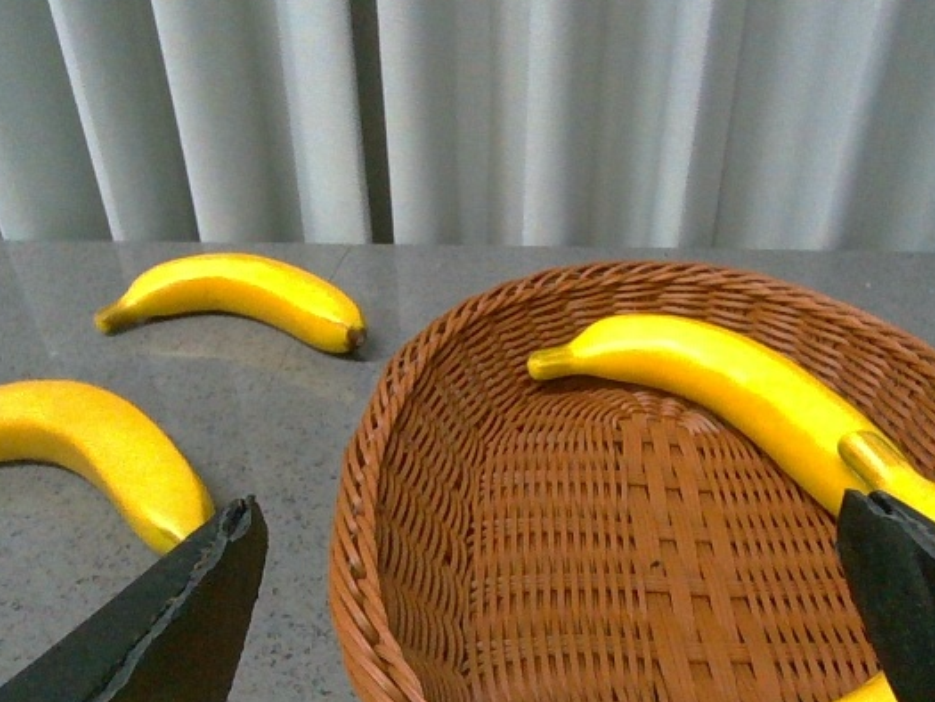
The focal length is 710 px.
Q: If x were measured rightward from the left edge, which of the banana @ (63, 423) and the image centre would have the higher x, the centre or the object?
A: the centre
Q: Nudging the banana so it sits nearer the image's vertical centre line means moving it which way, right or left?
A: right
